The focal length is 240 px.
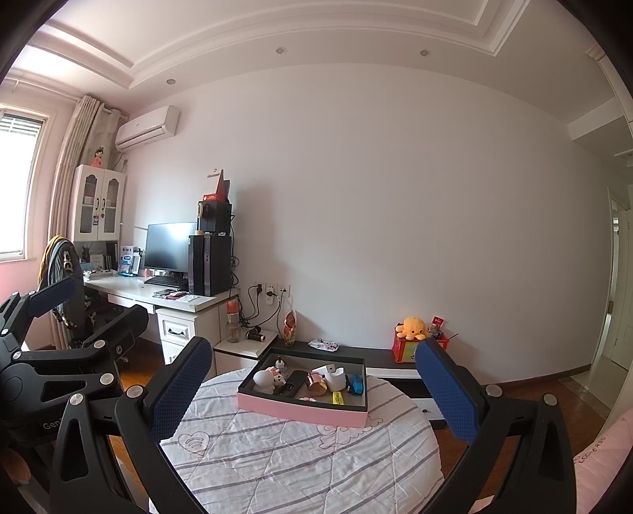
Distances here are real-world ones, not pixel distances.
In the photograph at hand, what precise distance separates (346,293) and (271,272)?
526mm

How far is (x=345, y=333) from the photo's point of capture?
5.268ft

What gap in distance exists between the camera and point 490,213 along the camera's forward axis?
1.373 metres

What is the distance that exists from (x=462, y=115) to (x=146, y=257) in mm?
2748

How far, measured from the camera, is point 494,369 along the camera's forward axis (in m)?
1.431

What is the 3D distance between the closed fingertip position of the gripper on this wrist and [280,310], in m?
1.562

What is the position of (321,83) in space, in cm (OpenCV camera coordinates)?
(7.3, -146.0, 149.0)

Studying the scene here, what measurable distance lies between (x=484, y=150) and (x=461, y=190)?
45.1 cm

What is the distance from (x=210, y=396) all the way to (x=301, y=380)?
0.240 meters

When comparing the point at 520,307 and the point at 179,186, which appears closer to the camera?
the point at 520,307

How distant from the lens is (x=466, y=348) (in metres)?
1.468

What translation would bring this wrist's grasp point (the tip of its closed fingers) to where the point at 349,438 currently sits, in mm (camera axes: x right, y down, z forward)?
(72, 296, 268)

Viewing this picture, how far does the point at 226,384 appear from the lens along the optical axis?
559 mm

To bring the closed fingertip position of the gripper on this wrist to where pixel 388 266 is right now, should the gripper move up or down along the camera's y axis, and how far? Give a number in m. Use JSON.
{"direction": "up", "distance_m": 0.066}

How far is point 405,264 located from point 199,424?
1.444 m

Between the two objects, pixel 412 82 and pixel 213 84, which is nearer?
pixel 412 82

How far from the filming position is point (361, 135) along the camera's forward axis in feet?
4.876

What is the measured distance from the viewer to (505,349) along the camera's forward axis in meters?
1.405

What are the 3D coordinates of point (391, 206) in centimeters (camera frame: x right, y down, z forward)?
(51.7, -41.6, 149.6)

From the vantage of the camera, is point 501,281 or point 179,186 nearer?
point 501,281

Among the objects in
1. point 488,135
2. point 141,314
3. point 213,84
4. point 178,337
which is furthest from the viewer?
point 213,84

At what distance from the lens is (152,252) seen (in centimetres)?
163.3

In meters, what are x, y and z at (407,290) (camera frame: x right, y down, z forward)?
(0.625, 0.128, 1.517)

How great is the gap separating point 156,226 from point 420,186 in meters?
1.976

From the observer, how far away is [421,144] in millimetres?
1421

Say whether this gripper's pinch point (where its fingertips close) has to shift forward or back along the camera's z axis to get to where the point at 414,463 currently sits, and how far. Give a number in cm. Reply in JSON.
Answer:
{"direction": "forward", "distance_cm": 17.6}

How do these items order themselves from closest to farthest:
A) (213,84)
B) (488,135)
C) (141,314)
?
(141,314) → (488,135) → (213,84)
